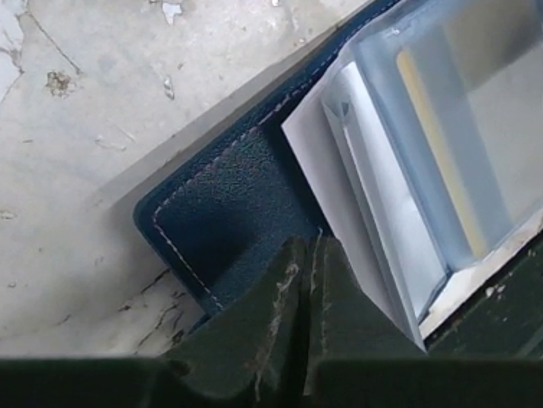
Prompt: does the point at (304, 48) exceed 9 cm in distance from the camera
(Y/N)
Response: Y

Prompt: Let me know whether the point at (261, 192) is farther from the camera than 9 cm. (Y/N)
Response: Y

Prompt: What distance is the point at (254, 338) from the camera at in cm? Number only.
Response: 8.7

Prompt: how far apart the point at (52, 214) and the point at (304, 48)
Report lengths in cm. Number only.
Response: 7.7

Prompt: What's the distance to the point at (18, 84) from the camera position in cm? Number only.
Response: 13.9

Prompt: Need to know the nearer one: the point at (343, 340) or the point at (52, 214).
Response: point at (343, 340)

Prompt: Can you tell how far the point at (278, 2) is from the camera in cm? Number only.
Response: 16.2

